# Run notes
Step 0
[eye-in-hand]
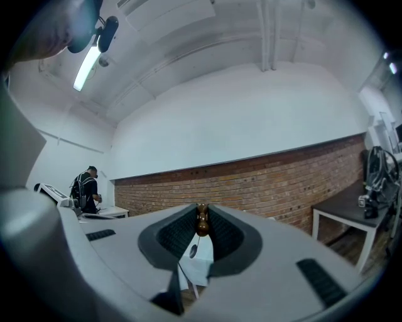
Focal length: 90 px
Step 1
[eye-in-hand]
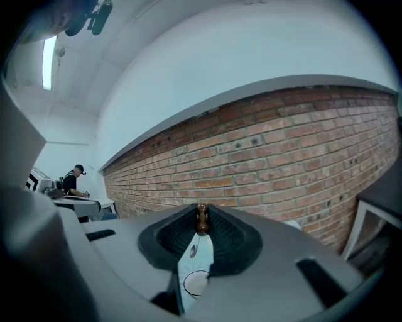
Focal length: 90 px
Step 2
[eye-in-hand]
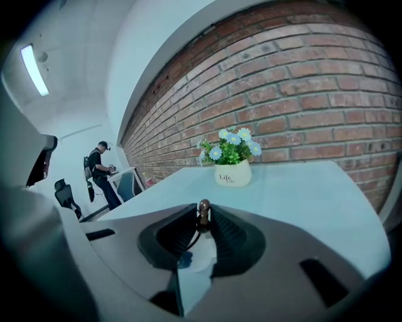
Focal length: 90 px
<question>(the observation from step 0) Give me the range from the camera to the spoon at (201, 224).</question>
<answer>The depth is 3.5in.</answer>
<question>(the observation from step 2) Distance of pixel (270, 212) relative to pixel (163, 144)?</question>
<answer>roughly 30.7in</answer>
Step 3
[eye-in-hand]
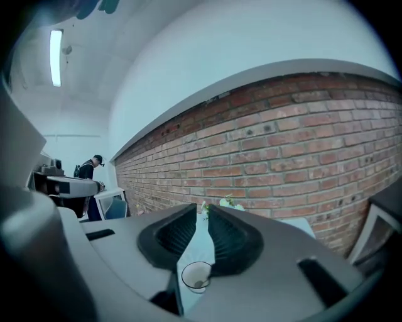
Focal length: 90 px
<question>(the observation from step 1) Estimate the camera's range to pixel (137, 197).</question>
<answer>Somewhere near 34.5in.</answer>
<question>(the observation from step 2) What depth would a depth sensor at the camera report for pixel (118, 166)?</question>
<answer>That's 79.2in.</answer>
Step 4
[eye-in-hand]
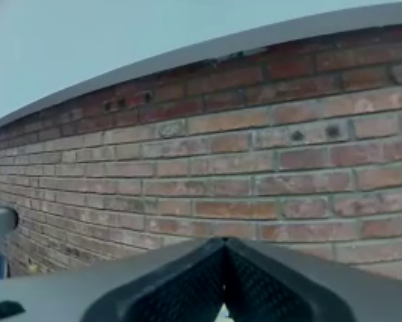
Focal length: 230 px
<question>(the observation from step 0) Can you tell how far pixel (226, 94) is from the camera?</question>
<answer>45.3in.</answer>
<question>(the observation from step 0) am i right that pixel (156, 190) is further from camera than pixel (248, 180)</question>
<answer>Yes</answer>
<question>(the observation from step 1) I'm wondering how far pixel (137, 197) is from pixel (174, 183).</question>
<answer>Somewhere around 24.4in.</answer>
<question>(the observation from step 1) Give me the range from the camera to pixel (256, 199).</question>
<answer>16.3in from the camera.</answer>
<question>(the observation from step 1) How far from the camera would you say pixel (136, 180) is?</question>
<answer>Roughly 34.1in.</answer>
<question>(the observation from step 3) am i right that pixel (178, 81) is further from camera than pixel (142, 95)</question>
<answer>No</answer>
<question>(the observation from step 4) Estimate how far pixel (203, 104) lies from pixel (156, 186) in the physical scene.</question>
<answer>That's roughly 11.2in.</answer>
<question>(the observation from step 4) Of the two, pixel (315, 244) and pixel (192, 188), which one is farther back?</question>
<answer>Pixel (192, 188).</answer>
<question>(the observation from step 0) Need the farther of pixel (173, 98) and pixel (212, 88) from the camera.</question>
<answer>Pixel (173, 98) is farther.</answer>
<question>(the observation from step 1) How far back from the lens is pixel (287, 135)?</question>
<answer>I'd estimate 13.9in.</answer>
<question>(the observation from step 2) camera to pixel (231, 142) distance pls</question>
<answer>The camera is 8.3in from pixel (231, 142).</answer>
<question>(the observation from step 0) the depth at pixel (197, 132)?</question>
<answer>Roughly 45.7in from the viewpoint.</answer>
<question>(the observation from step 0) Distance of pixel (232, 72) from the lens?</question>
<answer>It's 47.6in away.</answer>
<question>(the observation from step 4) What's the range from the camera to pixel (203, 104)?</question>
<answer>It's 24.3in away.</answer>
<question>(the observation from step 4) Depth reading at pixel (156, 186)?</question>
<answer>Roughly 27.5in from the viewpoint.</answer>
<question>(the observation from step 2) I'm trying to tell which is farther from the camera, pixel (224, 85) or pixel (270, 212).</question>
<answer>Farther: pixel (224, 85)</answer>
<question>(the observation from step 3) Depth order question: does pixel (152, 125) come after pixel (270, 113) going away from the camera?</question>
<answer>Yes</answer>
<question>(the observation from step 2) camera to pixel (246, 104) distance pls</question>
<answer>About 12.3in from the camera.</answer>
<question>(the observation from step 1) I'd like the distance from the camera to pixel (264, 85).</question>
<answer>12.3in.</answer>
